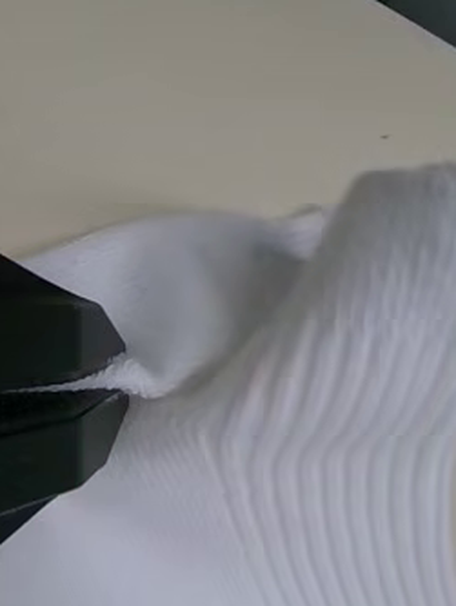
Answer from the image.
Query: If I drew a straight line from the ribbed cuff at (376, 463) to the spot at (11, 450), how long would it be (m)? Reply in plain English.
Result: Approximately 0.063m.
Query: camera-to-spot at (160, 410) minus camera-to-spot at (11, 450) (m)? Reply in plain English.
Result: Around 0.031m deeper.
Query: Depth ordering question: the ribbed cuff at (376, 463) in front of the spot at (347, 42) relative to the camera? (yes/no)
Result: yes
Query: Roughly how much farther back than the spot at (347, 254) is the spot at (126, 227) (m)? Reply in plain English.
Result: Depth difference is 0.027m.
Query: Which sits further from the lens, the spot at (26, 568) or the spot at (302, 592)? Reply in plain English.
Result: It would be the spot at (302, 592).
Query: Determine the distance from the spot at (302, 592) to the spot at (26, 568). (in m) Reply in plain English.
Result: Approximately 0.047m.
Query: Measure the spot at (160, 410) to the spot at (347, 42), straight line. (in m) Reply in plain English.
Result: That's roughly 0.086m.
